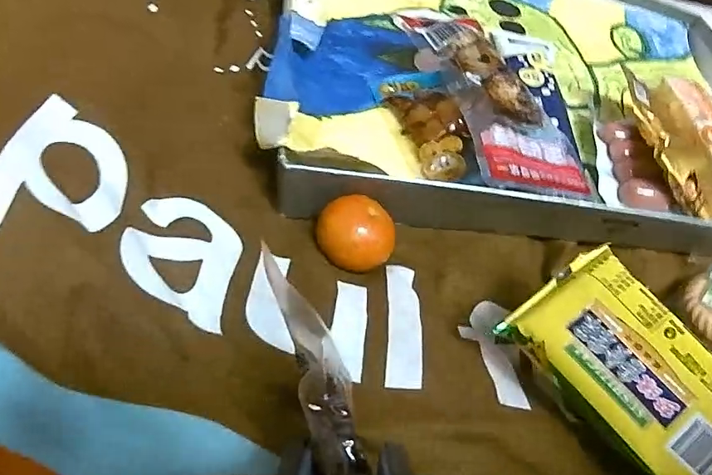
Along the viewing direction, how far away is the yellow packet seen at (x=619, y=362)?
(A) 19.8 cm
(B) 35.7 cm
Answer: A
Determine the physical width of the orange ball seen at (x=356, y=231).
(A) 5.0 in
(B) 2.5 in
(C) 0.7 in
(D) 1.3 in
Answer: D
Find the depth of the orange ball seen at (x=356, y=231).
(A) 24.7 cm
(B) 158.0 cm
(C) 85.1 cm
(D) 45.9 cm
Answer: A
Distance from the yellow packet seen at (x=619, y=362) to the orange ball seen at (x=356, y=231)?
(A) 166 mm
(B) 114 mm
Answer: B
